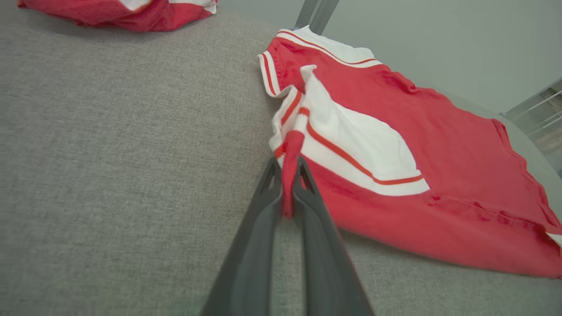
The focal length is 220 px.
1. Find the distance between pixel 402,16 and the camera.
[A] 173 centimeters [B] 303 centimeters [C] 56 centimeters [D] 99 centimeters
C
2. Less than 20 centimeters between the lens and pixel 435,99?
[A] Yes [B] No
B
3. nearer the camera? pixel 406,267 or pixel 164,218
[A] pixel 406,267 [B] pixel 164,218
B
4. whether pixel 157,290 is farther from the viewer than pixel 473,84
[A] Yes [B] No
B
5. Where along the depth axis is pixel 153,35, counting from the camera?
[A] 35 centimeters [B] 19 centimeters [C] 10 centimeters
B
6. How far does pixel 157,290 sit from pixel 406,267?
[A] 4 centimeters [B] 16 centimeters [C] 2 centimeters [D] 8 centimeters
B
